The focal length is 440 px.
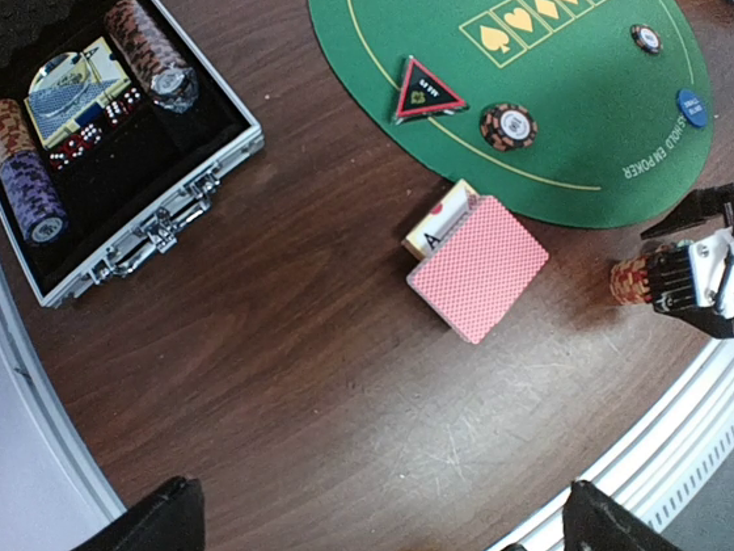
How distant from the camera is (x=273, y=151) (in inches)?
13.00

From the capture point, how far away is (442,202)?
0.319m

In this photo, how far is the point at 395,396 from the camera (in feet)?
1.039

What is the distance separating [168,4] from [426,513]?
504mm

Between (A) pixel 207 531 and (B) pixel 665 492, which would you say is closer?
(A) pixel 207 531

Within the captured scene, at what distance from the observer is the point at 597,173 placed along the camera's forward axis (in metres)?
0.358

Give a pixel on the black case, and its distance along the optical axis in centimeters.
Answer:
(142, 236), 29.2 centimeters

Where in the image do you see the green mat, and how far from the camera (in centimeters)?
(574,72), 37.1 centimeters

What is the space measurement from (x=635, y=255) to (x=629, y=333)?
7.3cm

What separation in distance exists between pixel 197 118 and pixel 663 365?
1.509 feet

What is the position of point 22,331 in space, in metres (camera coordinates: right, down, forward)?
(-0.300, 0.047, 0.302)

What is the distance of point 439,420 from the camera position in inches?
12.51

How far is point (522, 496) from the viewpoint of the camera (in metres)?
0.316

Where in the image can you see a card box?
[437,223]

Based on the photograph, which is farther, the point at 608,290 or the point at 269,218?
the point at 608,290

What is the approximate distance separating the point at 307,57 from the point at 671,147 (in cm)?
37.5

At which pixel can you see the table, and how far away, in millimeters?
(273,388), 309 millimeters

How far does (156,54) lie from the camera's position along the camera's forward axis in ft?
0.945

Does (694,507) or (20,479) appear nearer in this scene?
(20,479)

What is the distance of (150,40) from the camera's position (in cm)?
28.9

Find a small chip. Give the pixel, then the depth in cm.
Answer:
[646,38], 38.5 cm

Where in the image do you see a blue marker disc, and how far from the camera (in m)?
(692, 108), 0.383 m

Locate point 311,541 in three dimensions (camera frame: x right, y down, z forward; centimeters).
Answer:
(-4.4, 20.3, 29.6)
